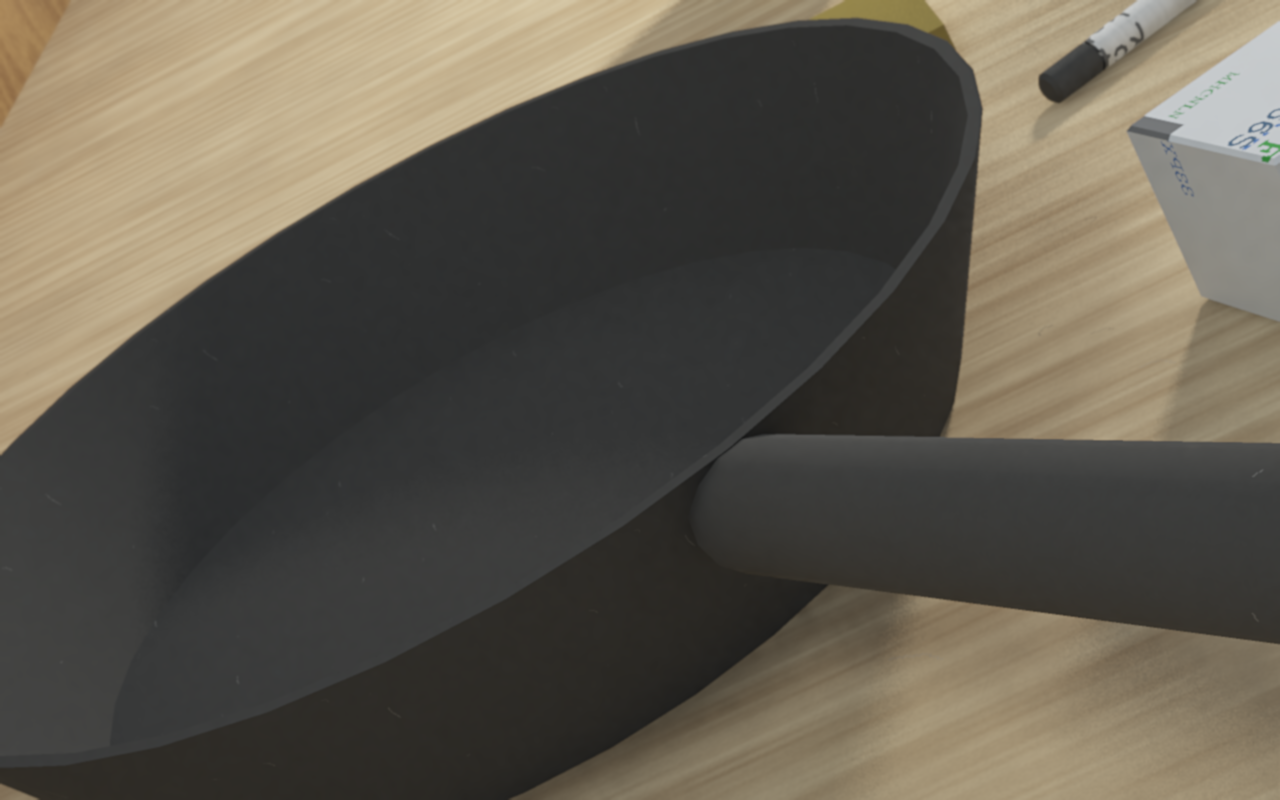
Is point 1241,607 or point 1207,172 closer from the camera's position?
point 1241,607

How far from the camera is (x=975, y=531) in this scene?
32.2cm

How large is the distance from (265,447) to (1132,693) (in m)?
0.272

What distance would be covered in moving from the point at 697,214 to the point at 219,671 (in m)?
0.150

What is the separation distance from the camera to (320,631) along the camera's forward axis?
51.4cm

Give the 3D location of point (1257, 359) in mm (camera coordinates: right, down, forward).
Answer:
(105, -7, 437)

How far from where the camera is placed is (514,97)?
77.4 centimetres

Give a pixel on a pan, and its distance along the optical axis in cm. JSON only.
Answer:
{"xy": [541, 414], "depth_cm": 55.3}

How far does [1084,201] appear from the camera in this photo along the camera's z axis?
522 mm

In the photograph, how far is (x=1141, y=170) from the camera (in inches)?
20.54

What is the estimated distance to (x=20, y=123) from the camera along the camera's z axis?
42.75 inches

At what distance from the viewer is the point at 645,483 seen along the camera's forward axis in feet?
1.641

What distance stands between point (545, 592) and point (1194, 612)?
0.134 meters

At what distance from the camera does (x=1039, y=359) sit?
475 mm

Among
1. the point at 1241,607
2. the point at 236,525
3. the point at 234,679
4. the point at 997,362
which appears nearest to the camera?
the point at 1241,607

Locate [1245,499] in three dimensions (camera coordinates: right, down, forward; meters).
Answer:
(0.064, 0.011, 0.273)

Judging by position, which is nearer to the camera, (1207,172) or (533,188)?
(1207,172)

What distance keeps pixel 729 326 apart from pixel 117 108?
53.7cm
